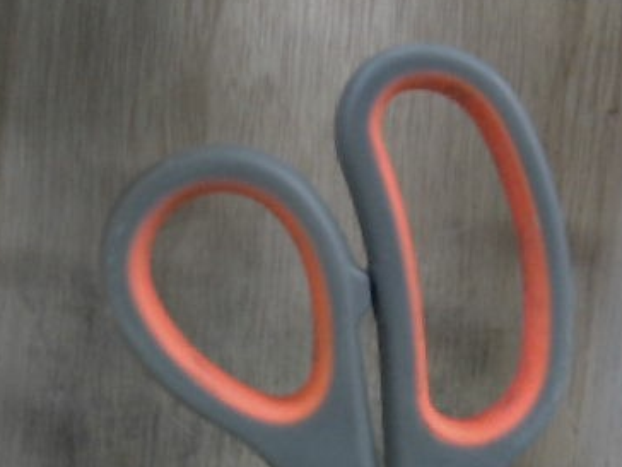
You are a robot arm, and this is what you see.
distance camera to the spot at pixel (376, 228) - 136mm
distance camera to the spot at pixel (108, 38) - 202mm
distance camera to the spot at pixel (281, 337) - 200mm
distance camera to the spot at pixel (115, 64) - 202mm
distance camera to the spot at pixel (580, 149) - 196mm
distance camera to the spot at pixel (422, 9) - 196mm
